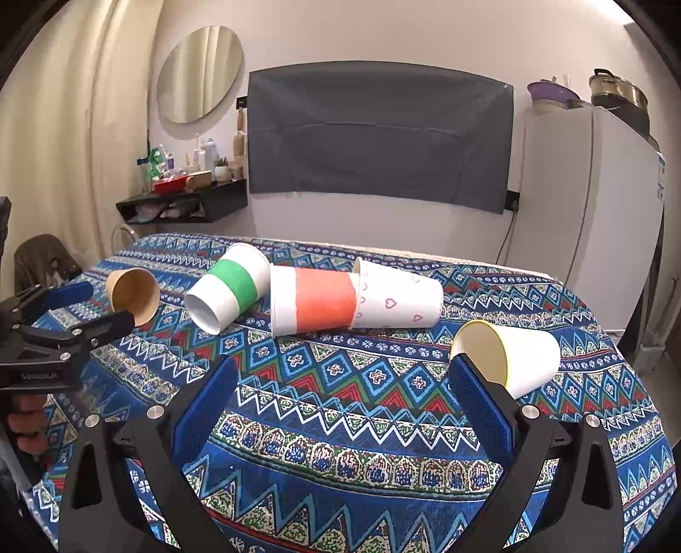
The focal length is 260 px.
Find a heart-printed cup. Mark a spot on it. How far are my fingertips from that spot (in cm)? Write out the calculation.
Where the fingertips would meet: pixel (341, 356), depth ≈ 12.9 cm
Heart-printed cup: pixel (393, 298), depth ≈ 24.0 cm
Ahead = object depth − fingertip depth = 24.0 − 12.9 = 11.1 cm
Right of the fingertips ≈ 5.0 cm
Down from the fingertips ≈ -2.3 cm
Distance = √(ahead² + right² + down²) = √(11.1² + 5.0² + (-2.3)²) = 12.4 cm
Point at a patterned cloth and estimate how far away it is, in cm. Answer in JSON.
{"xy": [344, 442], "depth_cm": 15.8}
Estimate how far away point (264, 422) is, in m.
0.168
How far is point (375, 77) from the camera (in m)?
0.803
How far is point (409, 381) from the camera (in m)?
0.210
